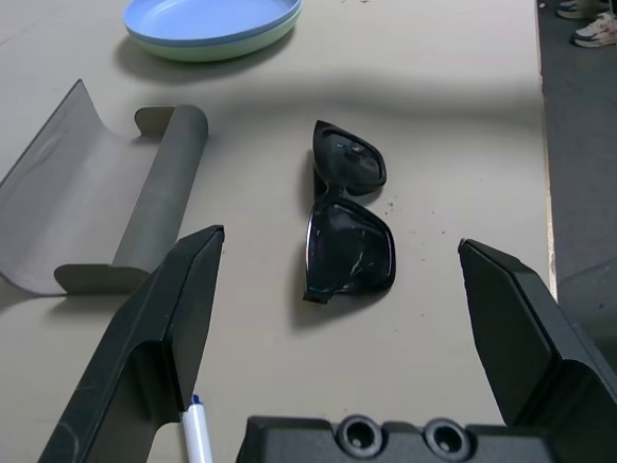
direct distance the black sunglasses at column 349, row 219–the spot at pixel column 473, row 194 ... 9 cm
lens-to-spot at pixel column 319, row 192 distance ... 27 cm
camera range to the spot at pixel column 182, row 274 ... 9 cm
